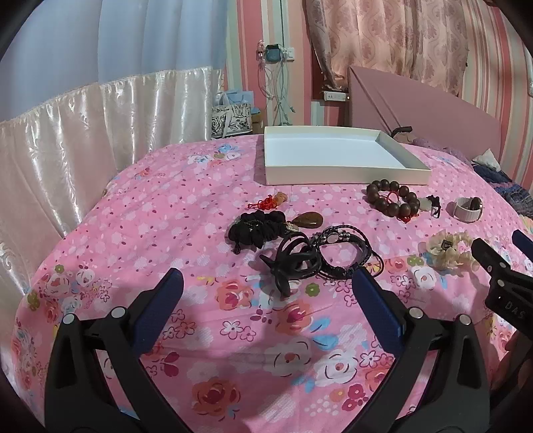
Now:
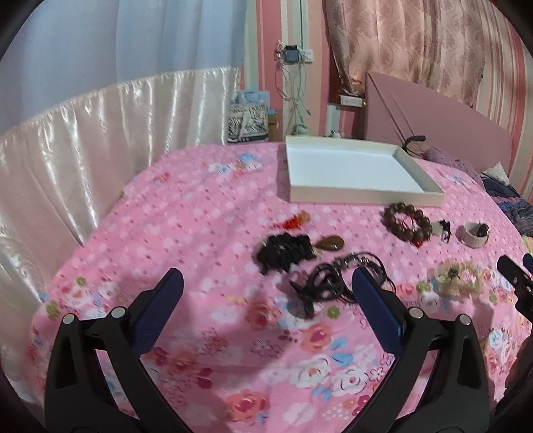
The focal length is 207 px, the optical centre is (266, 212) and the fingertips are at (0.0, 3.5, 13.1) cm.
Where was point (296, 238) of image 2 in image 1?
[269, 214]
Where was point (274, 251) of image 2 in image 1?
[246, 227]
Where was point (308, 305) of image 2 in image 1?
[281, 280]
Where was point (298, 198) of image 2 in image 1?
[275, 180]
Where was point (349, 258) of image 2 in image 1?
[328, 233]
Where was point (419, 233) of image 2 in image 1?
[405, 207]
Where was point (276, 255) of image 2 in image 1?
[247, 231]
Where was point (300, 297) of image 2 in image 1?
[272, 272]
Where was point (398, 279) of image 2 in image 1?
[385, 253]
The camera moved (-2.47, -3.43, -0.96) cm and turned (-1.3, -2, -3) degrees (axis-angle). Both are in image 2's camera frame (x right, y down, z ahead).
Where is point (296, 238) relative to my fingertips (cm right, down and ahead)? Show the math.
In image 1: (269, 214)
Lens distortion: small
Corrected for the turn = (269, 214) rotated by (1.3, 2, 3) degrees = (276, 210)
Shift in y = 210 - 238 = -28 px
Pixels from centre = 210 - 212 = -2 px
Depth = (focal length · move down - pixels from centre · move ahead) / shift = (207 · (-3.43) - (-2) · (-0.96)) / (-28) = (-710.01 - 1.92) / (-28) = -711.93 / (-28) = 25.4 cm
Right of the camera = (x - centre x) · depth / focal length = (296 - 266) · 25.4 / 207 = 3.7 cm
Down from the camera = (y - centre y) · depth / focal length = (238 - 212) · 25.4 / 207 = 3.2 cm
From the fingertips = (right, down, depth) - fingertips = (3.7, 3.2, 25.4) - (0.0, 3.5, 13.1) = (3.7, -0.3, 12.3) cm
Is that point where the fingertips would close? no
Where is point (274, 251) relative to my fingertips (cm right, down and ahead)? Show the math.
In image 1: (246, 227)
Lens distortion: small
Corrected for the turn = (246, 227) rotated by (1.3, 2, 3) degrees = (253, 221)
Shift in y = 221 - 251 = -30 px
Pixels from centre = 221 - 212 = 9 px
Depth = (focal length · move down - pixels from centre · move ahead) / shift = (207 · (-3.43) - 9 · (-0.96)) / (-30) = (-710.01 - (-8.64)) / (-30) = -701.37 / (-30) = 23.4 cm
Right of the camera = (x - centre x) · depth / focal length = (274 - 266) · 23.4 / 207 = 0.9 cm
Down from the camera = (y - centre y) · depth / focal length = (251 - 212) · 23.4 / 207 = 4.4 cm
From the fingertips = (right, down, depth) - fingertips = (0.9, 4.4, 23.4) - (0.0, 3.5, 13.1) = (0.9, 0.9, 10.3) cm
Is that point where the fingertips would close? no
